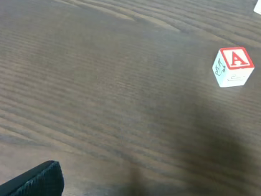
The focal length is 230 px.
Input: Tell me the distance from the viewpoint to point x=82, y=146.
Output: 21.0 centimeters
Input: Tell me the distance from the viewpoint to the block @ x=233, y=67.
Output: 21.6 centimeters
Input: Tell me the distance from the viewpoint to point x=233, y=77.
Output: 22.6 centimeters
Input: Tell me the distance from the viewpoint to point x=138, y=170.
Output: 19.7 centimeters
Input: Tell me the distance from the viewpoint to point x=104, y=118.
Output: 22.4 centimeters
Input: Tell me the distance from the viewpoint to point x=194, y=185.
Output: 18.8 centimeters
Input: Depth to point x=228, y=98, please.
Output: 23.3 centimeters
